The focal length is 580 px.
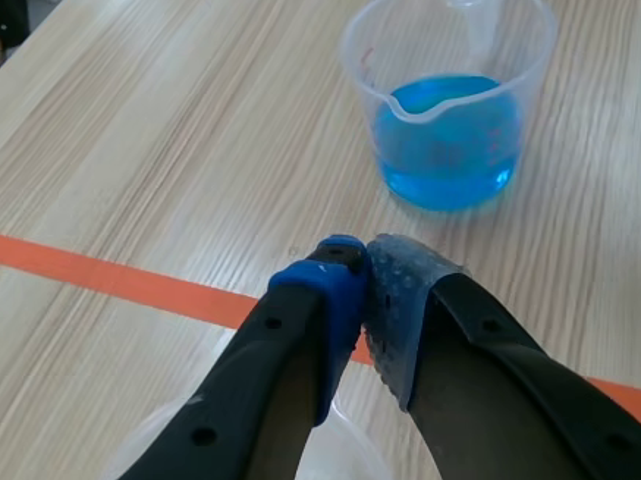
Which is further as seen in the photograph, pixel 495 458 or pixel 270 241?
pixel 270 241

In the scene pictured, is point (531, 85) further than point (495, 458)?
Yes

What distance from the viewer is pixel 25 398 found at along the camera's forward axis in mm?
288

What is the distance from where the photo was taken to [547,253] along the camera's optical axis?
0.283 metres

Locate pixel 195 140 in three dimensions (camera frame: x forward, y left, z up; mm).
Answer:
(385, 83, 66)

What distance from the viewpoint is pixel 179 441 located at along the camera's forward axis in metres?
0.062

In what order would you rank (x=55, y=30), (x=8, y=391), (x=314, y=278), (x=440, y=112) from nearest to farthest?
(x=314, y=278)
(x=440, y=112)
(x=8, y=391)
(x=55, y=30)

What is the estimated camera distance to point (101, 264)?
33.3cm

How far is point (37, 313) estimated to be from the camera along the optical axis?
0.321 metres

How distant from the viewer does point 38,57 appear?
0.489m

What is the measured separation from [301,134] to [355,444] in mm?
200

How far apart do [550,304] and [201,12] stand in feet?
1.203

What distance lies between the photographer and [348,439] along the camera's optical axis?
9.66 inches

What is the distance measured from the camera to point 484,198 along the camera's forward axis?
303mm

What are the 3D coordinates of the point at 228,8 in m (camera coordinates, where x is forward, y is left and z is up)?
(0.477, 0.075, 0.189)

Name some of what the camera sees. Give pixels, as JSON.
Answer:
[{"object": "beaker", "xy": [451, 99]}]

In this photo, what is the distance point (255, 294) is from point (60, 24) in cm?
36.7

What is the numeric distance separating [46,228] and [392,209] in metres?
0.217
